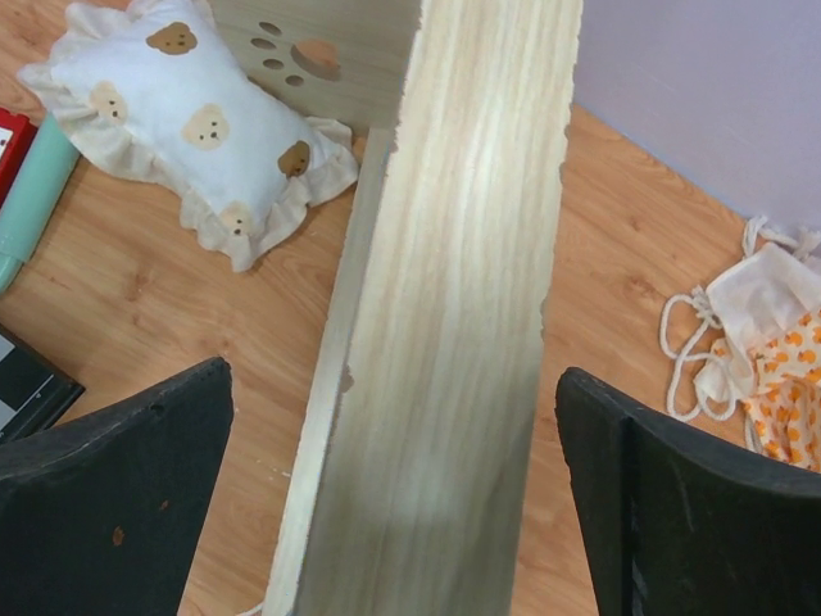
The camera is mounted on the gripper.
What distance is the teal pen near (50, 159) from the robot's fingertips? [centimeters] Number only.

44.6

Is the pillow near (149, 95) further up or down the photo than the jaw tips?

up

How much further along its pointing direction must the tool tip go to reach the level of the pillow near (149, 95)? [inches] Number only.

13.1

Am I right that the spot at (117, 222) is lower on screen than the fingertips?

no

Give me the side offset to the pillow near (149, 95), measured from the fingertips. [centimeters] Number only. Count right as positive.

-21.1

